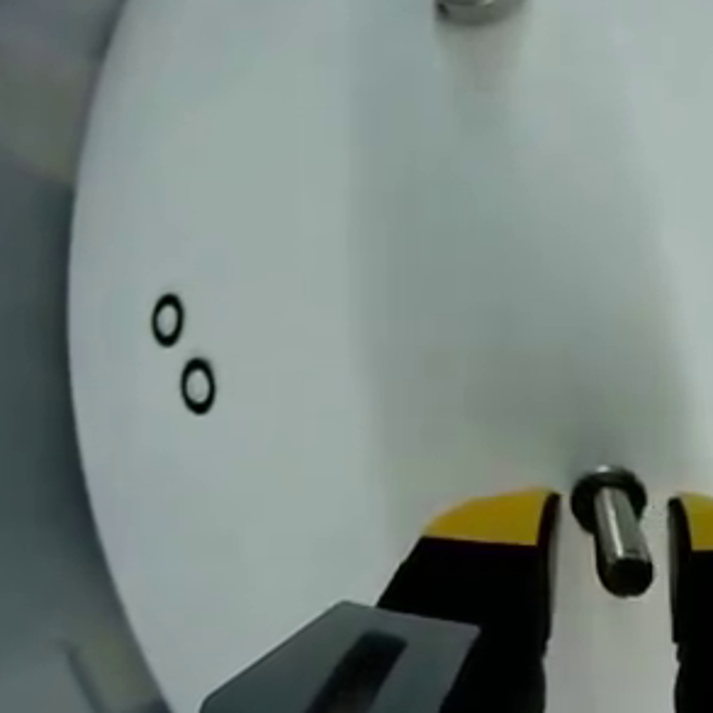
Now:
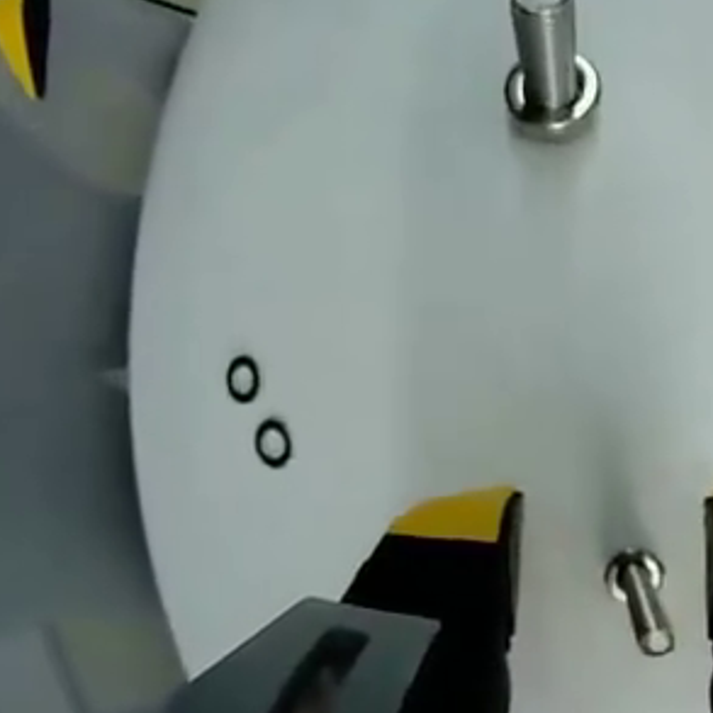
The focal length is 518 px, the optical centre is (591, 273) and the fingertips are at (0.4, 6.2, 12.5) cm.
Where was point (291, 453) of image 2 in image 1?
[216, 395]
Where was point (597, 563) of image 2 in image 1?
[565, 494]
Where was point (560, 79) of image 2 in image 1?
out of view
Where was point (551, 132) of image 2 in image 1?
[479, 7]
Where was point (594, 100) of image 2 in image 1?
out of view
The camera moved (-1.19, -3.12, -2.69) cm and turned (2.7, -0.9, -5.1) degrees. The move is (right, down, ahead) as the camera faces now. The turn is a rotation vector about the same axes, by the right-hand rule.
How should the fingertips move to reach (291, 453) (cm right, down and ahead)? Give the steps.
In image 1: (216, 395)
Lens distortion: too large to triangulate
Depth ≈ 15.9 cm
Right of the camera ≈ -11.0 cm
Down from the camera ≈ 6.6 cm
From the fingertips = (right, down, depth) − fingertips = (-11.0, 6.6, 15.9) − (0.4, 6.2, 12.5) = (-11.4, 0.4, 3.4) cm
Between the fingers? no
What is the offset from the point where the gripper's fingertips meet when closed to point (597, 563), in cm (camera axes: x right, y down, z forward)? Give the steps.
In image 1: (565, 494)
Lens distortion: noticeable, but triangulation still works here
Without the rotation = (565, 494) rotated by (-2.7, 0.9, 5.1) degrees = (552, 520)
Parallax in x = 552 − 597 = -45 px
Pixels from centre = 552 − 591 = -39 px
Depth = (focal length × move right − pixels from centre × move ahead) ÷ parallax = (518 × (-1.19) − (-39) × (-2.69)) ÷ (-45) = (-616.42 − 104.91) ÷ (-45) = -721.33 ÷ (-45) = 16.0 cm
Right of the camera ≈ 0.2 cm
Down from the camera ≈ 10.1 cm
From the fingertips = (right, down, depth) − fingertips = (0.2, 10.1, 16.0) − (0.4, 6.2, 12.5) = (-0.2, 3.9, 3.5) cm
Between the fingers? no
